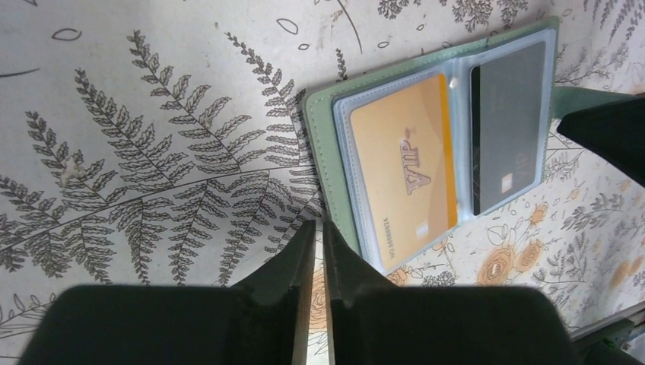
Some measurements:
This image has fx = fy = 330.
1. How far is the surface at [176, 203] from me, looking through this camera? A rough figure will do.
12 centimeters
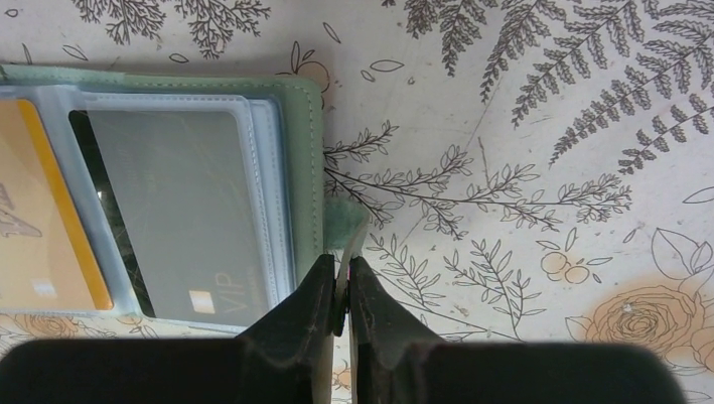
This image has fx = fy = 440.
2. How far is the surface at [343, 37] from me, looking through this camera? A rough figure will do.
12 centimeters
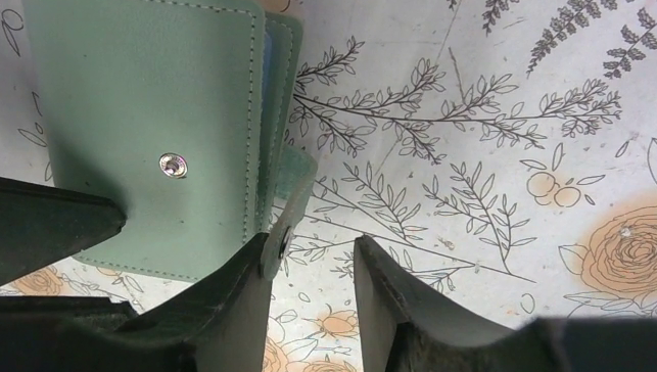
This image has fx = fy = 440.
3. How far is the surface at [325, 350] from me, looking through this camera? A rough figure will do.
20 centimeters
